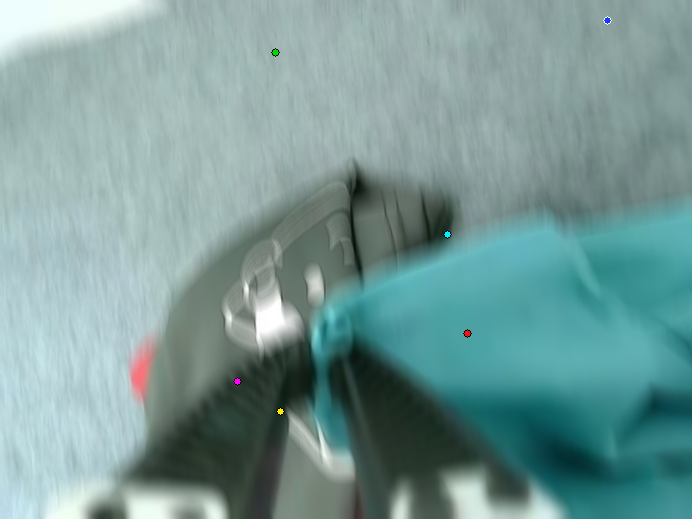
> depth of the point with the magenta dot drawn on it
Approximately 108 millimetres
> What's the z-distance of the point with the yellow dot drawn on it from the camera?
Approximately 107 millimetres
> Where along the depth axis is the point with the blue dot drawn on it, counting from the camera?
Approximately 276 millimetres
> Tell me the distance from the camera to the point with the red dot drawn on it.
Approximately 153 millimetres
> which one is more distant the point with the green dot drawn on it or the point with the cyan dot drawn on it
The point with the green dot drawn on it
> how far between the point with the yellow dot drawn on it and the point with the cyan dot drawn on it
Approximately 189 millimetres
